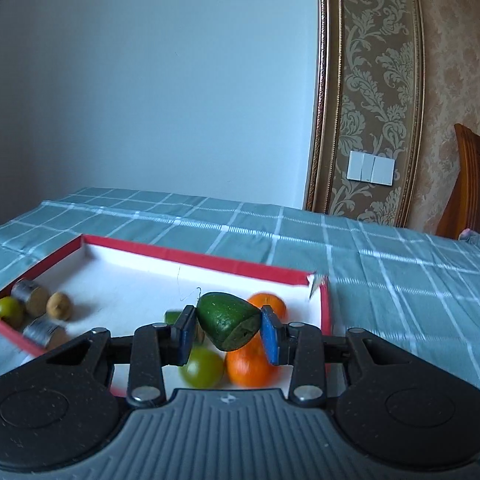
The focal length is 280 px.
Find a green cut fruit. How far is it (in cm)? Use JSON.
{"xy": [229, 320], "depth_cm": 12.1}
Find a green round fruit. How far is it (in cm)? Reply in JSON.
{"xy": [7, 309], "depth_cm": 20.4}
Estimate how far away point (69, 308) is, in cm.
24.1
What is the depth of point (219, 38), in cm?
66.3
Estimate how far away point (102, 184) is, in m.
0.855
